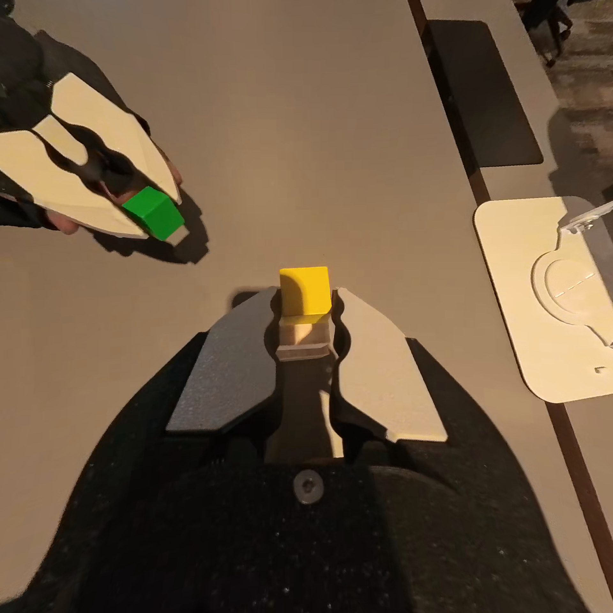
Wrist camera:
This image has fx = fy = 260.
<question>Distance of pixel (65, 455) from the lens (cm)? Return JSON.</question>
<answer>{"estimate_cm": 20.6}</answer>
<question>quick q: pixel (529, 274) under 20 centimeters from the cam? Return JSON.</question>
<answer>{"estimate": false}</answer>
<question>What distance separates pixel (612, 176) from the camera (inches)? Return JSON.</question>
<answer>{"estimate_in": 74.9}</answer>
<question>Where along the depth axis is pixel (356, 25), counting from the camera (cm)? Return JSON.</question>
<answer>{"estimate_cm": 35.9}</answer>
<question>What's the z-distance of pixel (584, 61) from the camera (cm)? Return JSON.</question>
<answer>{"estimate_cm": 219.5}</answer>
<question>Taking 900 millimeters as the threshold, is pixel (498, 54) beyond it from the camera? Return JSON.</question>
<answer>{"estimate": false}</answer>
